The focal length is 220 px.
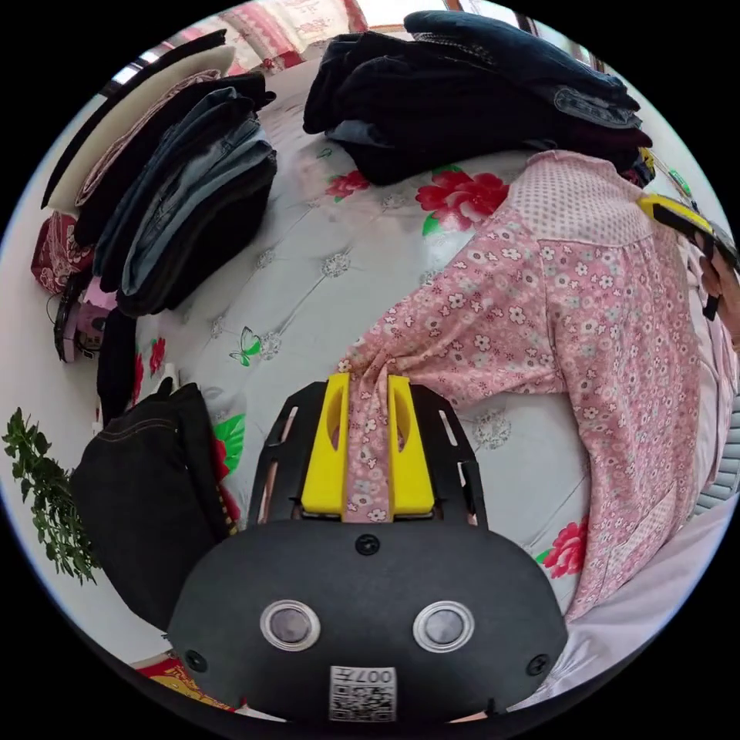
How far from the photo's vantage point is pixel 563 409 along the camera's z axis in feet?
0.533

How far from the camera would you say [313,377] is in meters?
0.218

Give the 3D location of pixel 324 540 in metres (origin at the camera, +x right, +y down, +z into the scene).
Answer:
(-0.012, 0.042, 0.045)

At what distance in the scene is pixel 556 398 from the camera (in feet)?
0.545

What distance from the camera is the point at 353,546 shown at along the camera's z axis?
0.147 feet

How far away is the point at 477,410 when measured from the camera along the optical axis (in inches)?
7.13

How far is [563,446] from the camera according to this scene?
15.6cm

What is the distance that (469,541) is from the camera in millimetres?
45

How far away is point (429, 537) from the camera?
46mm

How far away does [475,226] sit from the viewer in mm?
205
